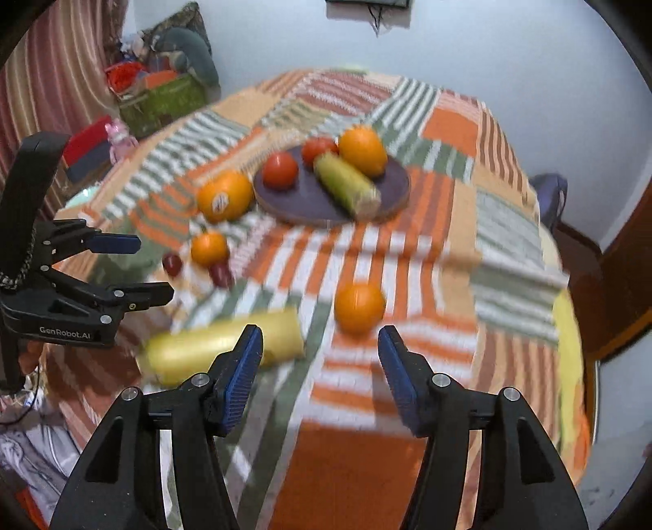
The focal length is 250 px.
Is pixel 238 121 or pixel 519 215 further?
pixel 238 121

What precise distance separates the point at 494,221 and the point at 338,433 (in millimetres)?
306

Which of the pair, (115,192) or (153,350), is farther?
(115,192)

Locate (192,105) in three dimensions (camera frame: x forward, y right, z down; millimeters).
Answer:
(1219, -814, -1067)

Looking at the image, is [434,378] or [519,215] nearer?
[434,378]

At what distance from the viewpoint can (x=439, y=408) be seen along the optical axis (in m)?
0.06

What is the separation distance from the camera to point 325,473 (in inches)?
4.27

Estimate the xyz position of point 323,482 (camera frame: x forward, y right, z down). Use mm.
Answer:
(105, 3, 119)

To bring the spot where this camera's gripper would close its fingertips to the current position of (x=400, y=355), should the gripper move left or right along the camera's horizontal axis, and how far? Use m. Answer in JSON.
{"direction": "right", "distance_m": 0.032}

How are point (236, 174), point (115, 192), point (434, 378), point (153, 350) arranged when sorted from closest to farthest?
point (434, 378)
point (153, 350)
point (236, 174)
point (115, 192)

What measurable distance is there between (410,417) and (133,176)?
47.8 cm

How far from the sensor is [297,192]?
29.0 cm

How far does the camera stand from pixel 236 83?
1.21 m

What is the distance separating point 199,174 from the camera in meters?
0.34

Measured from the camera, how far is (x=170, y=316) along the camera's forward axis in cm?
17.8

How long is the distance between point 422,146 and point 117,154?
1044 mm

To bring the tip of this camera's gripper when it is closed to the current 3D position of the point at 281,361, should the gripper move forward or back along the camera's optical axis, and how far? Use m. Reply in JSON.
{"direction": "forward", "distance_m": 0.022}

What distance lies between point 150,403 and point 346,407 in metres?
0.11

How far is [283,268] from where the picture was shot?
21.6cm

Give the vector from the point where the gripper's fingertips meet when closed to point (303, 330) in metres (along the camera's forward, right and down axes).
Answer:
(0.052, -0.012, 0.008)

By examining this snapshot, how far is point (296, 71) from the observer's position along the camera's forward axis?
488mm

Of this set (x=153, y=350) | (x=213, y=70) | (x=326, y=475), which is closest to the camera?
(x=326, y=475)

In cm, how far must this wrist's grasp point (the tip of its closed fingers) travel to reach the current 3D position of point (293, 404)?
4.6

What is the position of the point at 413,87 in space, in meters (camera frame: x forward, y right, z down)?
(0.489, 0.243, -0.469)

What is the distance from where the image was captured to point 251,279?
0.689 feet

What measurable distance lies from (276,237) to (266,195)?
0.07 m

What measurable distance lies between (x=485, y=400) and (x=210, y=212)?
0.875 ft
